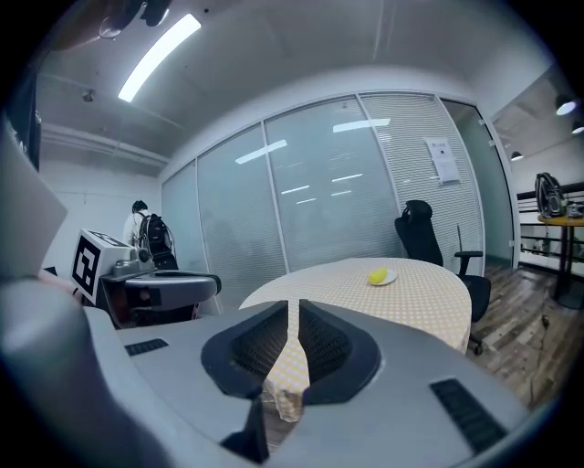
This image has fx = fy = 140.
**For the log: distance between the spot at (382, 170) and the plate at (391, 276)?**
952 mm

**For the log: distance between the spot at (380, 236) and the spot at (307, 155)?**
969 mm

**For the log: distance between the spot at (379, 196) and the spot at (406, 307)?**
991 mm

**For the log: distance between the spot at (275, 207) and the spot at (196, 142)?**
1697 mm

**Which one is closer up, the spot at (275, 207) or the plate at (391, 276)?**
the plate at (391, 276)

